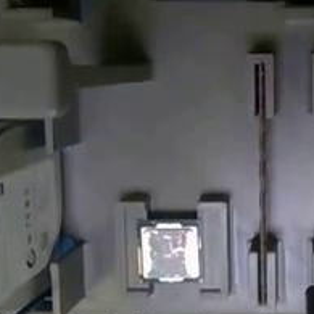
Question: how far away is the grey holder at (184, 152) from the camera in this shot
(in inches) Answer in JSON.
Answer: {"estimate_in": 14.9}

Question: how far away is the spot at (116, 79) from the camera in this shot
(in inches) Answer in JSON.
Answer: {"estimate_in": 12.4}

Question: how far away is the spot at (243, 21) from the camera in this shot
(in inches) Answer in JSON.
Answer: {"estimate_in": 14.1}

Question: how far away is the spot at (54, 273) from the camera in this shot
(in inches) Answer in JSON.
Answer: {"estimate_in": 14.4}

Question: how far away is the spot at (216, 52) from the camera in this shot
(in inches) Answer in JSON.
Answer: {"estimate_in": 14.3}

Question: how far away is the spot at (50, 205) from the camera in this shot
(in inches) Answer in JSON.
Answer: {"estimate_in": 14.9}

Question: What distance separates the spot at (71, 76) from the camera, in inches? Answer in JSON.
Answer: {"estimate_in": 10.2}

